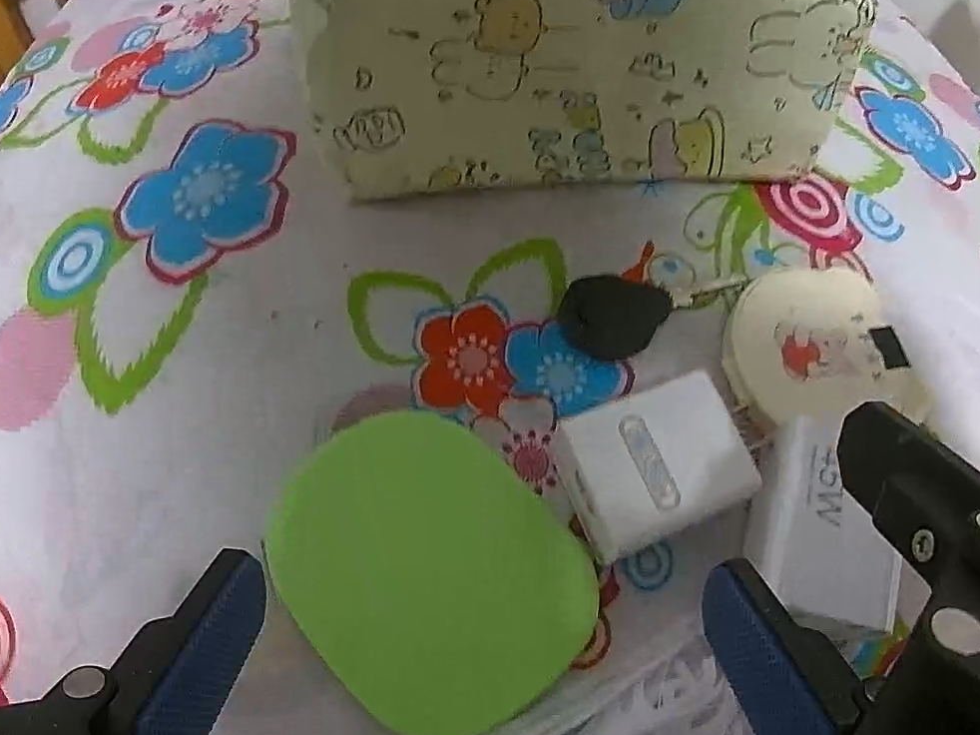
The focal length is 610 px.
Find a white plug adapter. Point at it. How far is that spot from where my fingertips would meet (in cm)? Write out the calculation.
Where the fingertips would meet: at (478, 549), depth ≈ 13.1 cm
White plug adapter: at (658, 476), depth ≈ 15.1 cm
Forward = object depth - fingertip depth = 15.1 - 13.1 = 2.0 cm
Right of the fingertips ≈ 4.6 cm
Down from the fingertips ≈ -1.2 cm
Total distance = sqrt(forward^2 + right^2 + down^2) = sqrt(2.0^2 + 4.6^2 + (-1.2)^2) = 5.2 cm
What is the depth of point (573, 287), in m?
0.202
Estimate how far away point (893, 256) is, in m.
0.219
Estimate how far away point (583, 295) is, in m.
0.201
